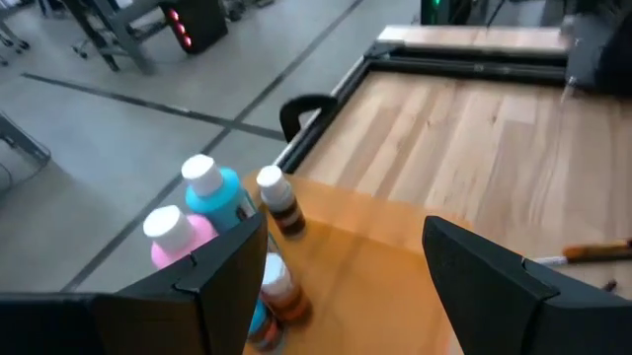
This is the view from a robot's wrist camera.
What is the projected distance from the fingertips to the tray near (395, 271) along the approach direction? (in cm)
18.4
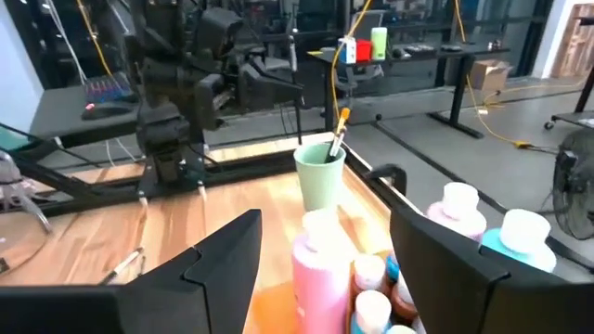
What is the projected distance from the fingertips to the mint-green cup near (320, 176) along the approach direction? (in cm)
32.9
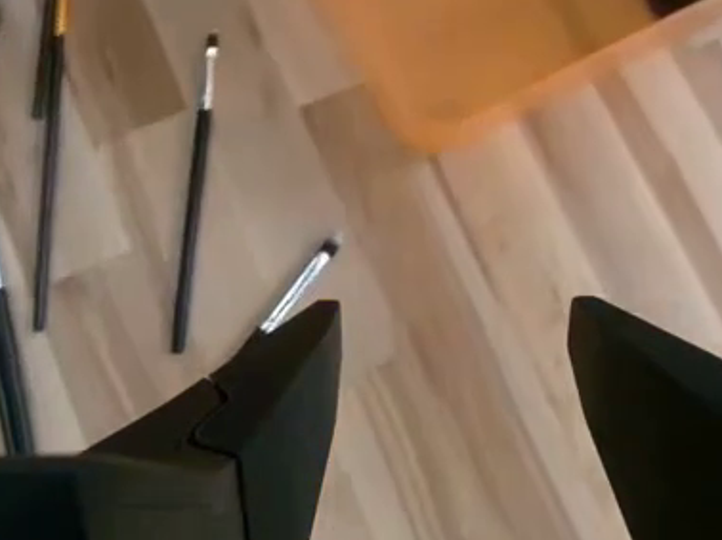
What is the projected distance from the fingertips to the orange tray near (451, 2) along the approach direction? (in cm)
21.9
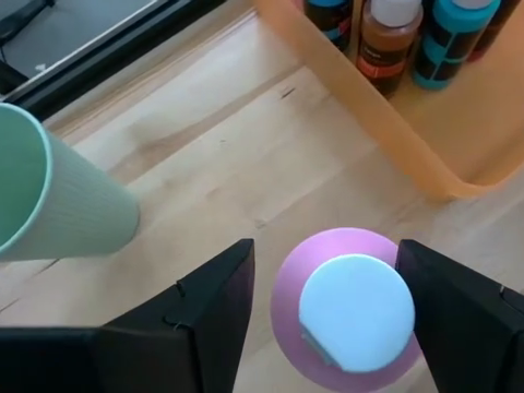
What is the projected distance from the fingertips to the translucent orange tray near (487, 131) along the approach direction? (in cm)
15.4
